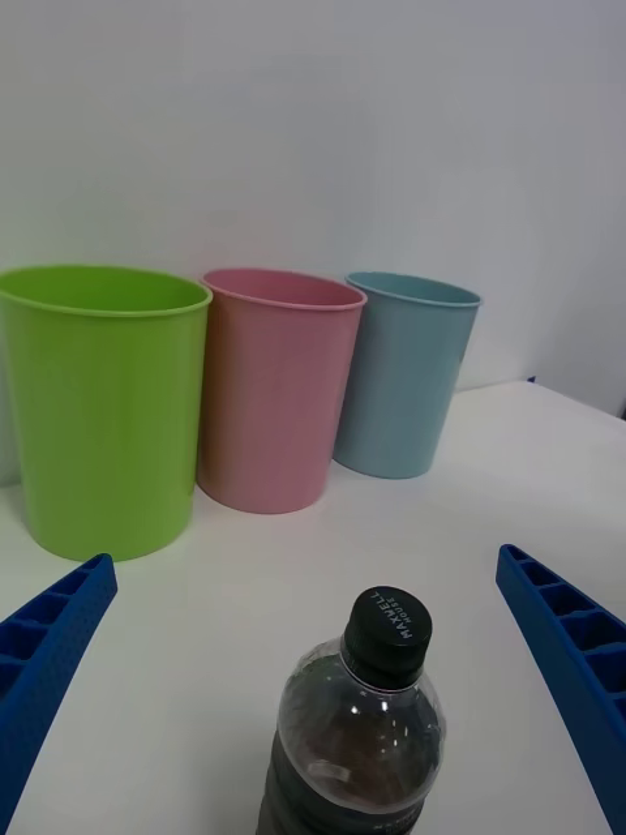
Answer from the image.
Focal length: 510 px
Tell me the width of the black cap near (384, 636) in the real world. In cm, please. Return JSON.
Answer: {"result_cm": 2.9}
What is the distance between the camera and the black cap near (384, 636) (cm)? Return JSON.
Answer: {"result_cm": 17.6}
